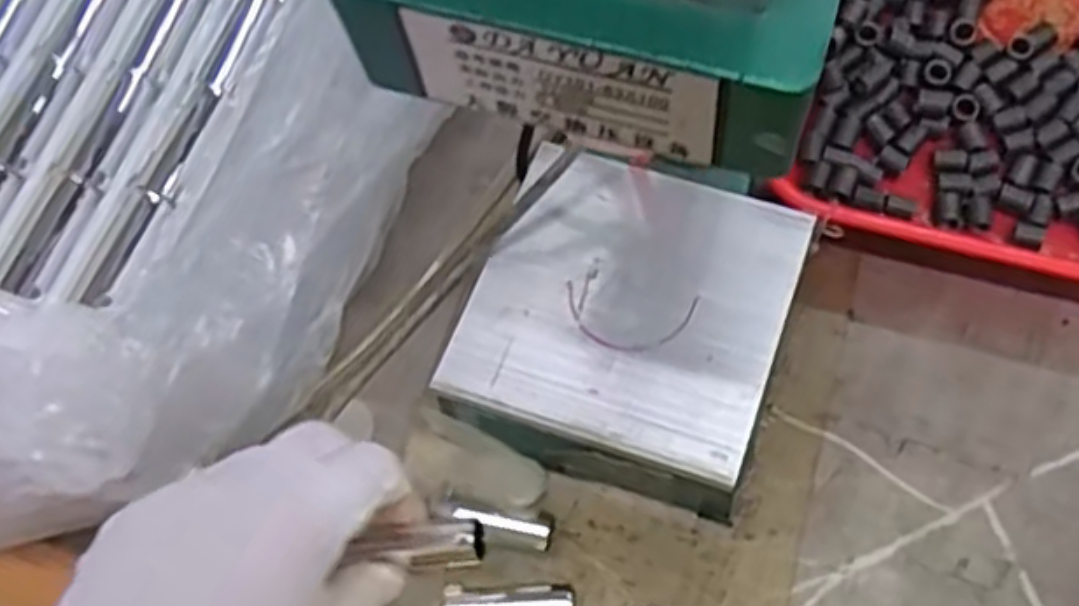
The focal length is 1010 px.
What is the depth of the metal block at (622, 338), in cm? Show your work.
Edges: (476, 282), (771, 372)
Physical size ≈ 12.7 cm
Size in the image = √((771 − 476)² + (372 − 282)²) = 308 px
Depth = focal length × physical size ÷ size in the image = 1010 × 12.7 ÷ 308 = 41.6 cm
